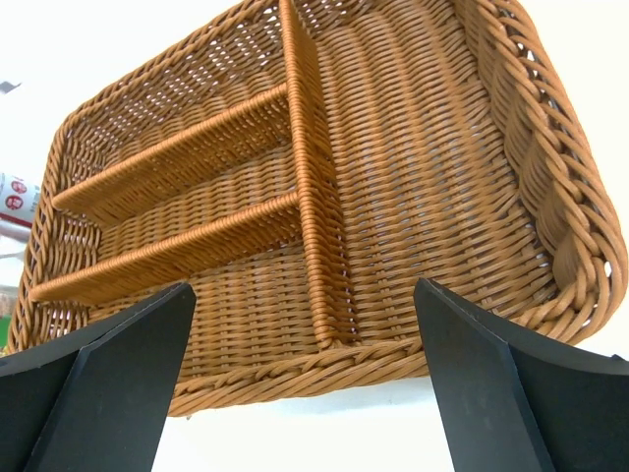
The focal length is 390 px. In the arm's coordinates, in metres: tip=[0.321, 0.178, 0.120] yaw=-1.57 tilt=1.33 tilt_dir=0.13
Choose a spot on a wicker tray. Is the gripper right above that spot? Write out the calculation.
Wicker tray: at (313, 156)
Going straight down, the gripper lands at: (382, 329)
Gap right in the image ≈ -0.018 m
Gap up in the image ≈ 0.096 m
Image right, in the arm's axes = (cos(yaw), sin(yaw)) = (cos(-1.57), sin(-1.57)) = (0.001, -1.000)
Image up, in the arm's axes = (-sin(yaw), cos(yaw)) = (1.000, 0.001)
Move = gap right · image right + gap up · image up = -0.018 · (0.001, -1.000) + 0.096 · (1.000, 0.001) = (0.096, 0.018) m
New position = tip + move = (0.321, 0.178) + (0.096, 0.018) = (0.417, 0.196) m
Distance to move = √(0.096² + 0.018²) = 0.098 m
Lined up (within 0.02 m)? 0.098 ≥ 0.02, so no
